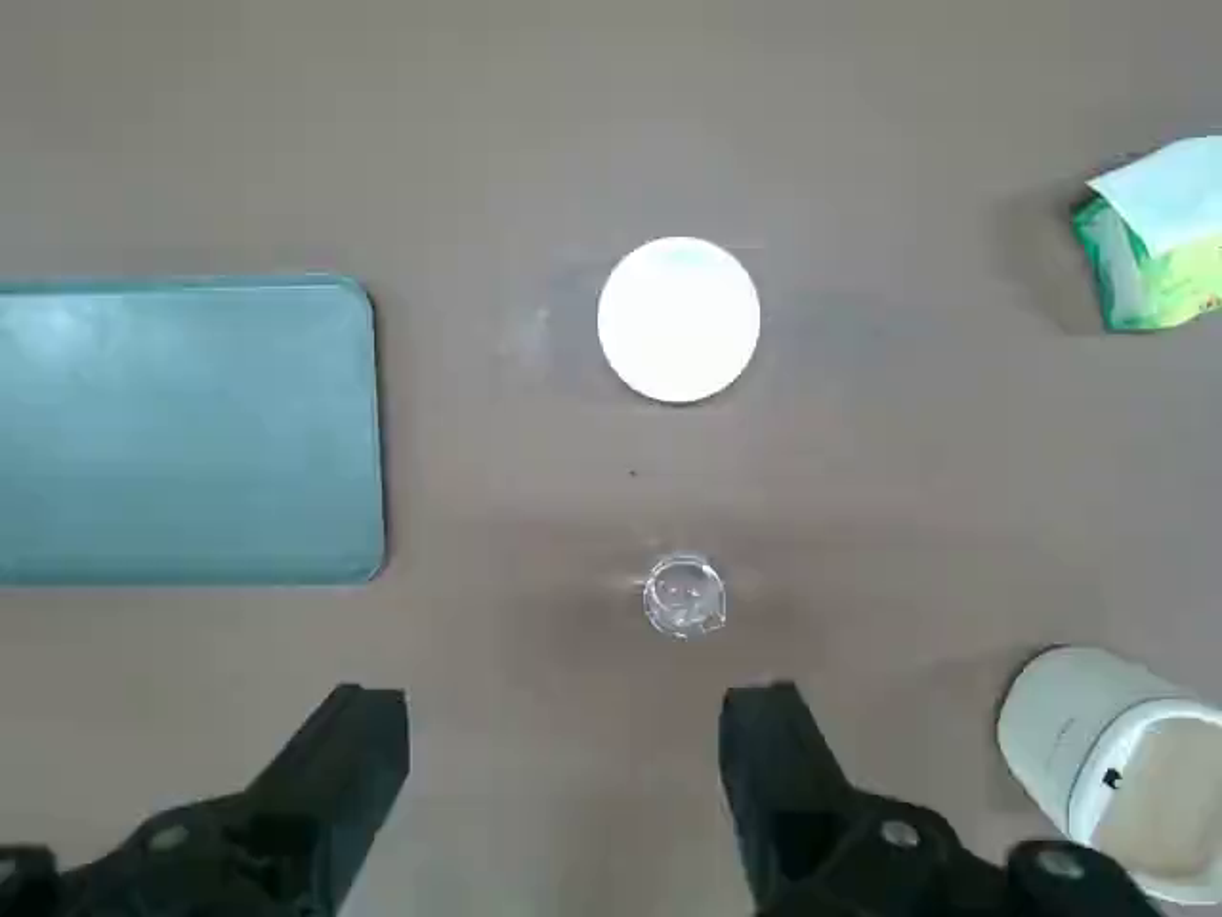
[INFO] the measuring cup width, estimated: 70 mm
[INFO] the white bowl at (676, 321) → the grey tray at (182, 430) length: 414 mm
